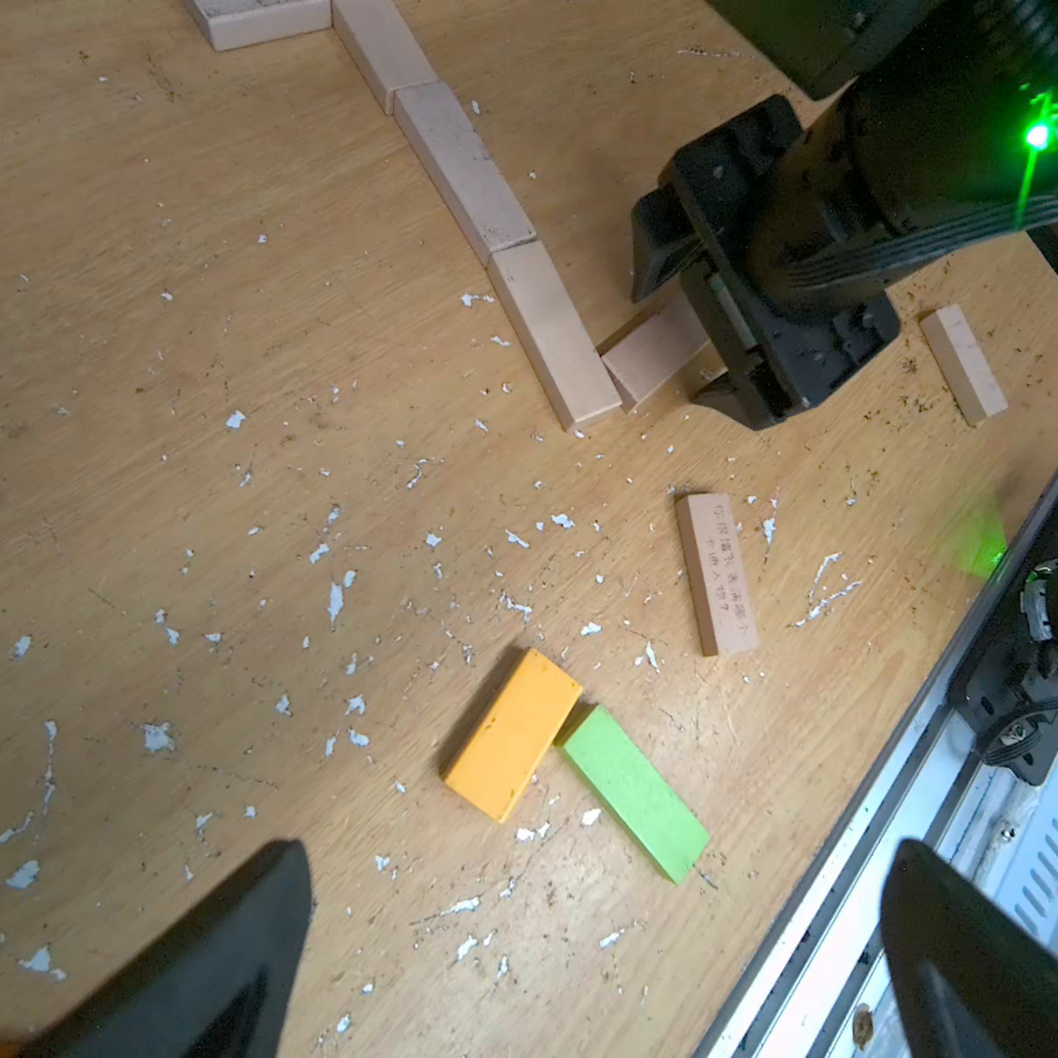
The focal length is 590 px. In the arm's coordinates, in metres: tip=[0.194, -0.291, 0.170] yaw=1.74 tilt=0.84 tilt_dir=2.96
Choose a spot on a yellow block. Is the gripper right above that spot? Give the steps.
Yellow block: at (495, 765)
Spot straight below the gripper: (446, 792)
Error right in the picture: about 0.018 m
Error up in the picture: about 0.009 m
Picture right, in the arm's axes = (cos(yaw), sin(yaw)) = (cos(1.74), sin(1.74)) = (-0.168, 0.986)
Picture up, in the arm's axes = (-sin(yaw), cos(yaw)) = (-0.986, -0.168)
Move = error right * picture right + error up * picture up = 0.018 * (-0.168, 0.986) + 0.009 * (-0.986, -0.168) = (-0.012, 0.016) m
New position = tip + move = (0.194, -0.291) + (-0.012, 0.016) = (0.182, -0.275) m
Length of the move = sqrt((-0.012)^2 + 0.016^2) = 0.02000 m
Lined up (within 0.02 m)? 0.02000 >= 0.02, so no
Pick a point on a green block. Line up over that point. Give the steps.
Green block: at (600, 751)
Spot straight below the gripper: (446, 792)
Error right in the picture: about 0.063 m
Error up in the picture: about 0.014 m
Picture right, in the arm's axes = (cos(yaw), sin(yaw)) = (cos(1.74), sin(1.74)) = (-0.168, 0.986)
Picture up, in the arm's axes = (-sin(yaw), cos(yaw)) = (-0.986, -0.168)
Move = error right * picture right + error up * picture up = 0.063 * (-0.168, 0.986) + 0.014 * (-0.986, -0.168) = (-0.024, 0.060) m
New position = tip + move = (0.194, -0.291) + (-0.024, 0.060) = (0.170, -0.231) m
Length of the move = sqrt((-0.024)^2 + 0.060^2) = 0.065 m
Lined up before the move (within 0.02 m)? 0.065 >= 0.02, so no
